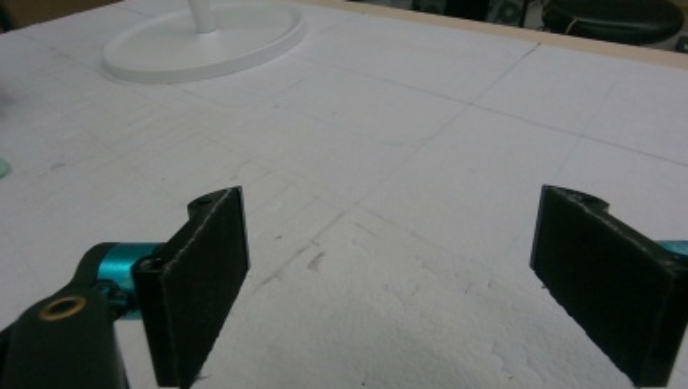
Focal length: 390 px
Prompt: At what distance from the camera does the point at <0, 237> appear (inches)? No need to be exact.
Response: 8 in

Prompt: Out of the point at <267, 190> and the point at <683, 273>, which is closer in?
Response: the point at <683, 273>

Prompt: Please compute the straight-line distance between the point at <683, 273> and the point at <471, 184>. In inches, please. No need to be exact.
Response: 5 in

